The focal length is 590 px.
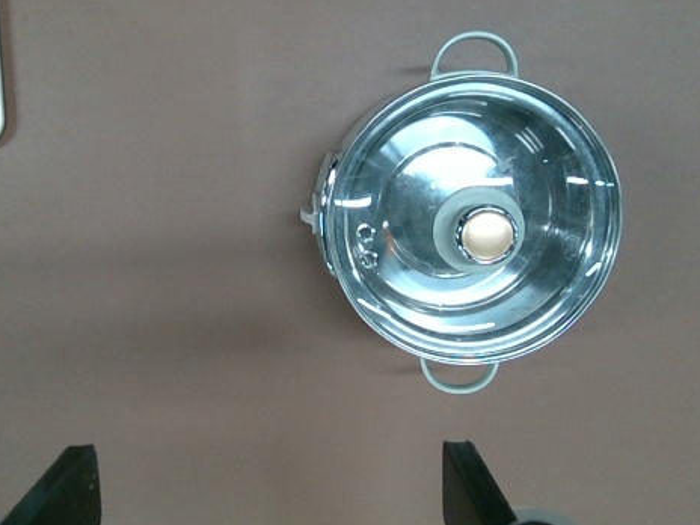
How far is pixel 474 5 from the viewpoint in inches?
22.70

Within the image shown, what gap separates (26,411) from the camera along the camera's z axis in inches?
25.58

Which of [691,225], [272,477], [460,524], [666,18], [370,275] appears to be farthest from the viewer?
[272,477]

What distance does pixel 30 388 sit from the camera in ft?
2.115

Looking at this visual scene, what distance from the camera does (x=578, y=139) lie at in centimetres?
49.0

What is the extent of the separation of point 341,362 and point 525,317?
20.7cm

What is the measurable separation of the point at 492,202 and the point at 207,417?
0.404 metres

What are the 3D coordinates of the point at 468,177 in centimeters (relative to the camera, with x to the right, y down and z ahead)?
(11.6, -8.4, 58.1)

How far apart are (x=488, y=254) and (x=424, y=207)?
152 mm

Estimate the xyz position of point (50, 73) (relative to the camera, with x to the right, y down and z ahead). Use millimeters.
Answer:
(-313, -198, 581)

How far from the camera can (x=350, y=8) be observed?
0.575 meters

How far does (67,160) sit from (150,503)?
40.2cm

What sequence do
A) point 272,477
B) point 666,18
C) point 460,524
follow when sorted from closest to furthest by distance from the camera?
1. point 460,524
2. point 666,18
3. point 272,477

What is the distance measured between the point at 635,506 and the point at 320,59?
59.9cm

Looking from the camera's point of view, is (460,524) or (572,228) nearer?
(460,524)

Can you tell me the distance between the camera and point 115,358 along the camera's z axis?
25.19 inches

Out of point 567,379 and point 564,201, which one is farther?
point 567,379

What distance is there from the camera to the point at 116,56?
1.900 feet

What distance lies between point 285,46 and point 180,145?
15.0cm

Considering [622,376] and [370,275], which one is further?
[622,376]

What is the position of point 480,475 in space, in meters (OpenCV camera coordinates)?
(0.028, 0.047, 0.132)

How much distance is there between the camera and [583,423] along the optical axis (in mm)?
661

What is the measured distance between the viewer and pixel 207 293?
0.628 meters
